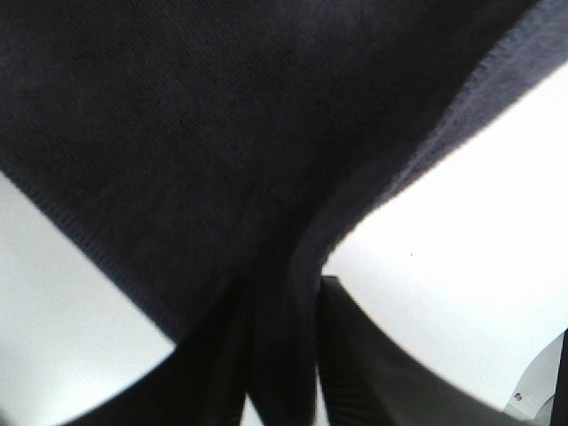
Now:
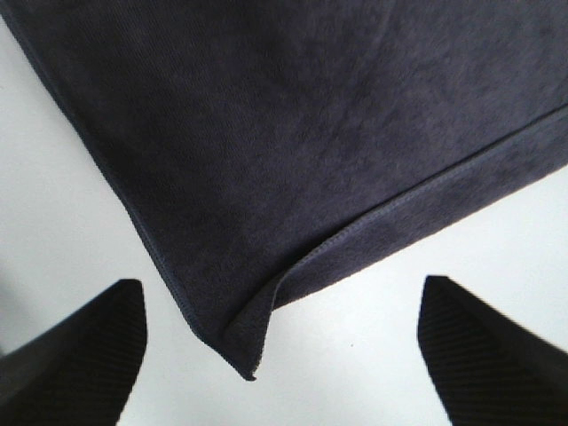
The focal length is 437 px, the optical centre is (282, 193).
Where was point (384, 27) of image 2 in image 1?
out of view
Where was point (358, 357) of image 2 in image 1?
[419, 269]
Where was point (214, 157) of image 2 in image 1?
[124, 35]
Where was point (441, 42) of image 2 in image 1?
out of view
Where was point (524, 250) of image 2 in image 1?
out of view
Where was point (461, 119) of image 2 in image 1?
out of view
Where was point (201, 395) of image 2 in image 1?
hidden
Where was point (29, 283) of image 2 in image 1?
out of view
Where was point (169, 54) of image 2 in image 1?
out of view
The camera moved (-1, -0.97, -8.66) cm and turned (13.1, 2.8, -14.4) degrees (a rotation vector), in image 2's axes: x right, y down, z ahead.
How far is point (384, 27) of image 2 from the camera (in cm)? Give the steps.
In image 1: out of view, so can't triangulate
Depth by eye ≈ 22.3 cm
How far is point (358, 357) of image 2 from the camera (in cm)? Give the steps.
In image 1: (419, 269)
Lens distortion: small
With the camera's turn undone = (419, 269) rotated by (-13.1, -2.8, 14.4) degrees = (368, 408)
Disparity in y = 408 - 357 = 51 px
Pixels from centre = 408 - 193 = 215 px
Depth = (focal length · move down - pixels from centre · move ahead) / disparity = (437 · (-0.97) - 215 · (-8.66)) / 51 = (-423.89 - (-1861.9)) / 51 = 1438.01 / 51 = 28.2 cm
